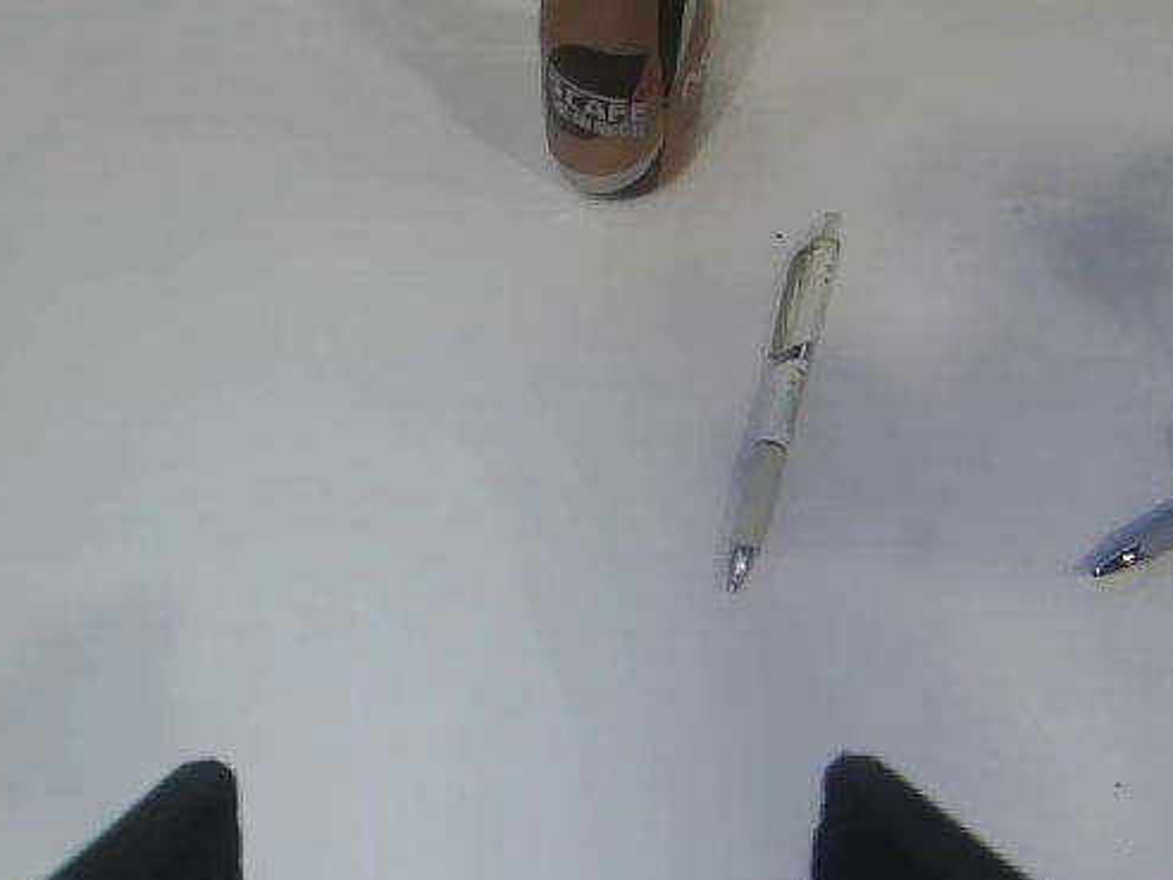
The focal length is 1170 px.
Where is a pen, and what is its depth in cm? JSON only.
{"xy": [814, 268], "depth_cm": 42.8}
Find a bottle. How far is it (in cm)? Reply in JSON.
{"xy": [623, 60], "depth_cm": 37.1}
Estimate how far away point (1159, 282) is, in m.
0.426
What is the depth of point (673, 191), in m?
0.449
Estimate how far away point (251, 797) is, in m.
0.404
